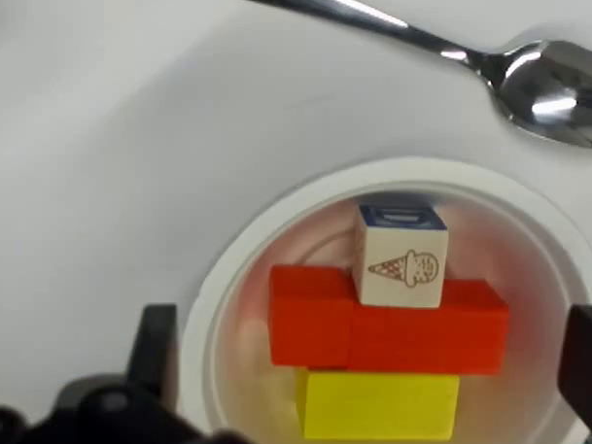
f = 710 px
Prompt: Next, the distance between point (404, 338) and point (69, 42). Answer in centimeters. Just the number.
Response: 17.0

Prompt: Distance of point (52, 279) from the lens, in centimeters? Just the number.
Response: 28.9

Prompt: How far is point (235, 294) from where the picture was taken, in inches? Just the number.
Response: 10.7

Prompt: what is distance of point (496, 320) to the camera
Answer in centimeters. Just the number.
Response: 28.0

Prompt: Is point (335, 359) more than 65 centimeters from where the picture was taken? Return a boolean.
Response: false

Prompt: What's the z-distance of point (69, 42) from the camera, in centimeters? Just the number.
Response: 26.4

